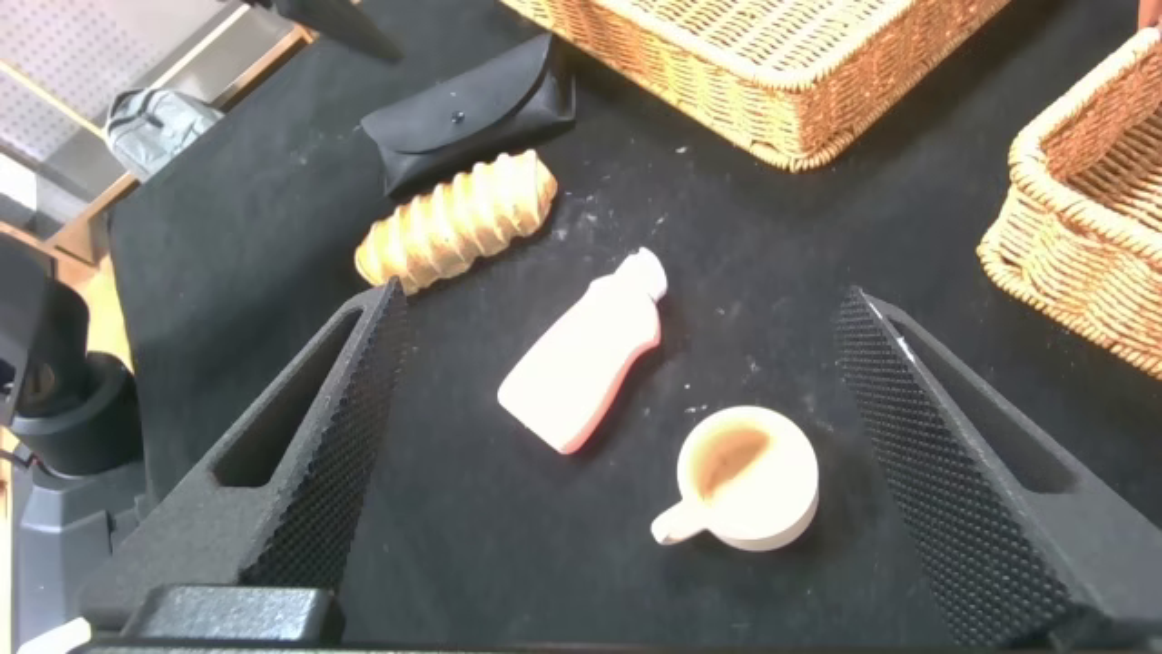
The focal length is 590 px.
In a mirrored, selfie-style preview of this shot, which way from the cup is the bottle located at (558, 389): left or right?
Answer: right
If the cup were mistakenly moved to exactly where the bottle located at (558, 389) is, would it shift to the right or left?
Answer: left
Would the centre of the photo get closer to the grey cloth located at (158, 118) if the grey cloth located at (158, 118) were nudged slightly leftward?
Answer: no
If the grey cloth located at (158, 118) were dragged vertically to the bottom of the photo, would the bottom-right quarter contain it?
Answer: no
